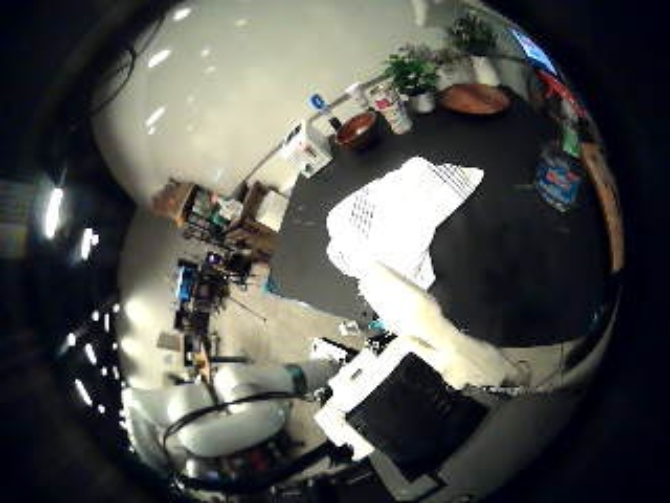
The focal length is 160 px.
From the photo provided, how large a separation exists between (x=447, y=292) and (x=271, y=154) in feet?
4.314

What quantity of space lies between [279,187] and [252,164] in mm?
354

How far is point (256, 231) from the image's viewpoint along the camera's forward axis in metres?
1.356

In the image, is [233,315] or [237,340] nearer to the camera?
[237,340]

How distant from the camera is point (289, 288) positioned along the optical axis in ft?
1.851

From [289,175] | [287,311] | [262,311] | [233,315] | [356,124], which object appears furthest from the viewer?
[233,315]

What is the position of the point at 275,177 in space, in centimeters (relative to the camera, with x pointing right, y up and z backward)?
(-52.3, 64.7, -131.2)

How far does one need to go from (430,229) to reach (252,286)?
2.851 m

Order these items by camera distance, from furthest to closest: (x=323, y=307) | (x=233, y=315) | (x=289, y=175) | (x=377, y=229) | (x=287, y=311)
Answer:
1. (x=233, y=315)
2. (x=287, y=311)
3. (x=289, y=175)
4. (x=323, y=307)
5. (x=377, y=229)

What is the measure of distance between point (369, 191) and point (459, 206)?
0.699 feet

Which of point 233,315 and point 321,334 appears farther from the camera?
point 233,315

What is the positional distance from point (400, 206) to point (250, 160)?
1.324m

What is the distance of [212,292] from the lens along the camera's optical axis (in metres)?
3.498

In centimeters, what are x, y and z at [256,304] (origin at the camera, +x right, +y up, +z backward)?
(-119.0, -87.6, -223.8)

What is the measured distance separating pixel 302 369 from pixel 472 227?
508 mm

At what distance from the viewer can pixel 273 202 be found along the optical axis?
1.169 meters

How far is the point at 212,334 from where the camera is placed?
10.311 feet

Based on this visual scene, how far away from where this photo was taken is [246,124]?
0.785m

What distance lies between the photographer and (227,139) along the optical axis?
2.949ft

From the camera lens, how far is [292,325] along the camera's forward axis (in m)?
1.601

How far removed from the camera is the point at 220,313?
11.038 feet

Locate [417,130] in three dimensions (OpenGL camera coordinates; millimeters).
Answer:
(285, 397, -414)

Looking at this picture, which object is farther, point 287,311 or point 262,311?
point 262,311
